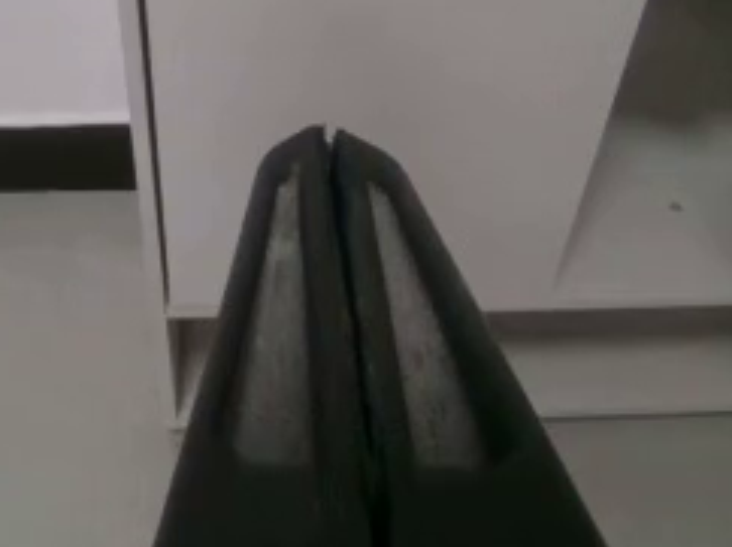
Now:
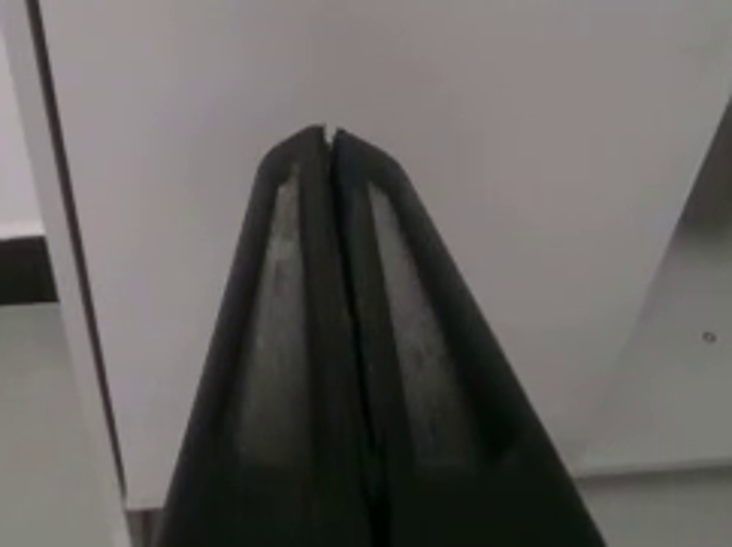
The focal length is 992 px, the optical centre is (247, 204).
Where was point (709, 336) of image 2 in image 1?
[675, 205]
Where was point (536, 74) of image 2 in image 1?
out of view
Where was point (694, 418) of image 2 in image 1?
[657, 266]
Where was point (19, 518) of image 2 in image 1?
[73, 356]
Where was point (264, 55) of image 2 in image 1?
out of view
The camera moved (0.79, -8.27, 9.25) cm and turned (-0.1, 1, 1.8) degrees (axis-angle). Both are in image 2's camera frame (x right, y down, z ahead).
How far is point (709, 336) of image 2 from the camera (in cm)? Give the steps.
Match in image 1: (675, 205)
Lens distortion: small
Corrected for the turn = (675, 205) rotated by (0.1, -1, -1.8) degrees = (654, 190)
Disparity in y = 190 − 336 = -146 px
Pixels from centre = 190 − 204 = -14 px
Depth = (focal length × move down − pixels from centre × move ahead) ÷ disparity = (992 × (-8.27) − (-14) × 9.25) ÷ (-146) = (-8203.84 − (-129.5)) ÷ (-146) = -8074.34 ÷ (-146) = 55.3 cm
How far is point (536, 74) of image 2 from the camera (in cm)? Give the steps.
Match in image 1: out of view, so can't triangulate
Estimated depth ≈ 29.7 cm
